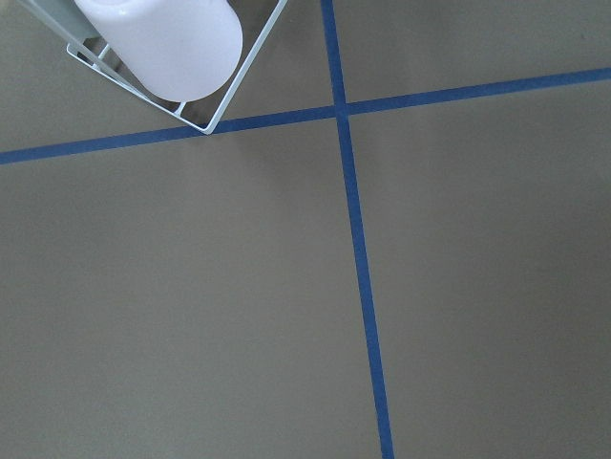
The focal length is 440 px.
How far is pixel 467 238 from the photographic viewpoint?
14.44 inches

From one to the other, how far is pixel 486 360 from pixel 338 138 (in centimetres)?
22.0

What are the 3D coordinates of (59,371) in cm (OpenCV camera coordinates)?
(-20.7, 11.7, 37.3)

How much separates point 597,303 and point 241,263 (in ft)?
0.971

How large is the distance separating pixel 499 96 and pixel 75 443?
1.500 feet

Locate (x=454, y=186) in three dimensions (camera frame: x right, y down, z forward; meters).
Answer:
(0.123, -0.037, 0.367)

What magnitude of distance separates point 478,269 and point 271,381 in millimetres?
195

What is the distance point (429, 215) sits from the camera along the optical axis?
1.205 ft

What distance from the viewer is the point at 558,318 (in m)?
0.365

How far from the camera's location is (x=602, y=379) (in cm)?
36.4

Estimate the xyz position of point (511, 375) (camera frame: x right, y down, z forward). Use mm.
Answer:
(169, 118, 366)

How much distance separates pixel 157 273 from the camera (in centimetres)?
37.1

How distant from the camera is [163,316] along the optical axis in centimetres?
37.1

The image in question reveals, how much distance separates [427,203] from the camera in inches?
14.47

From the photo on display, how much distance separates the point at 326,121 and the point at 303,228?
0.090 meters

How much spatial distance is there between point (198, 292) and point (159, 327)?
0.143 feet

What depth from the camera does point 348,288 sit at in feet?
1.209

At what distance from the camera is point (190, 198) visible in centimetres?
37.1
